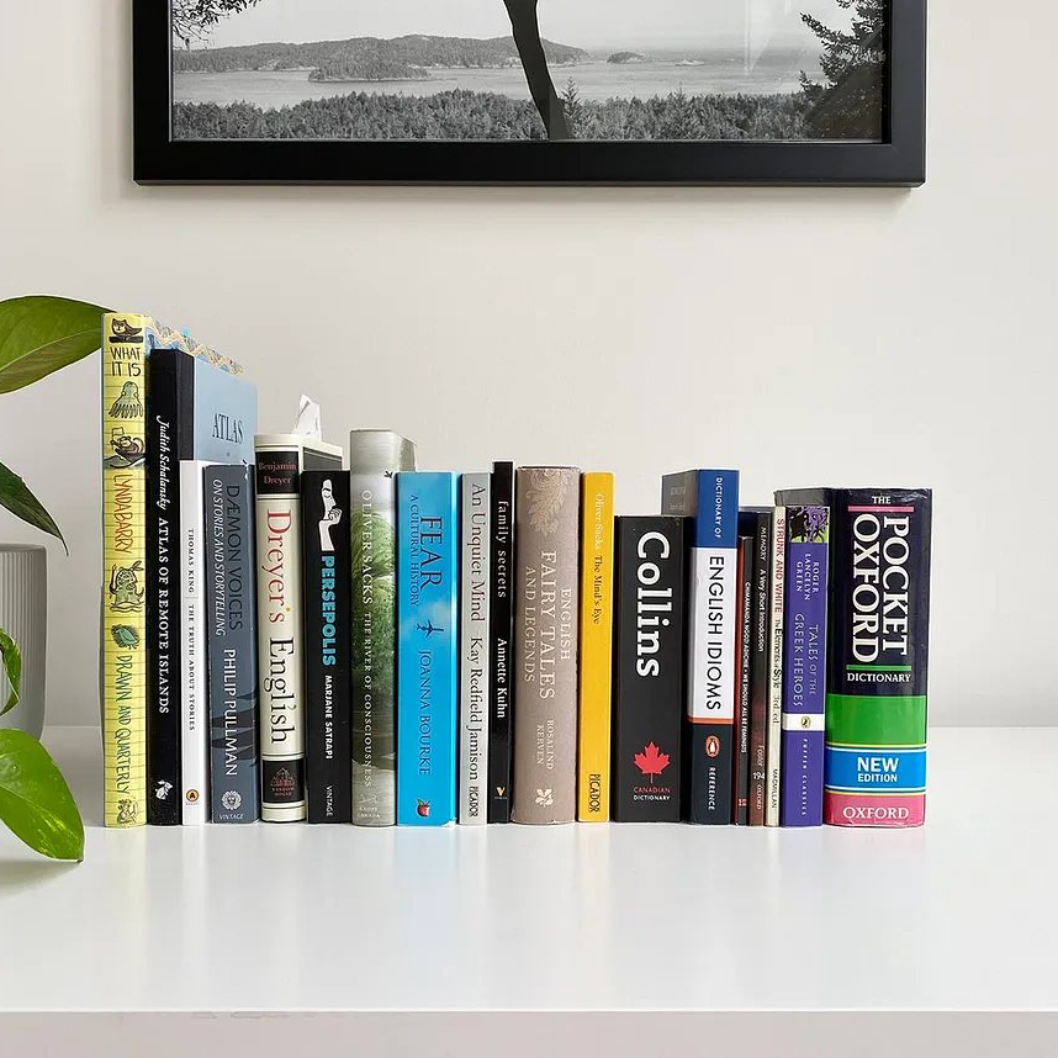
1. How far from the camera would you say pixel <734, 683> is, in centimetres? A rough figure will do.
74 cm.
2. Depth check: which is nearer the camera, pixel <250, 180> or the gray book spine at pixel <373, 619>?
The gray book spine at pixel <373, 619>.
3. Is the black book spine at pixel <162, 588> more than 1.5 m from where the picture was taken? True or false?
False.
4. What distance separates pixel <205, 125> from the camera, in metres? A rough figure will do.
0.97 m.
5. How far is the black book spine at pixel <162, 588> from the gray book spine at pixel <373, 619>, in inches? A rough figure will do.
5 in.
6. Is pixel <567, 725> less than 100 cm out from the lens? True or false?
True.
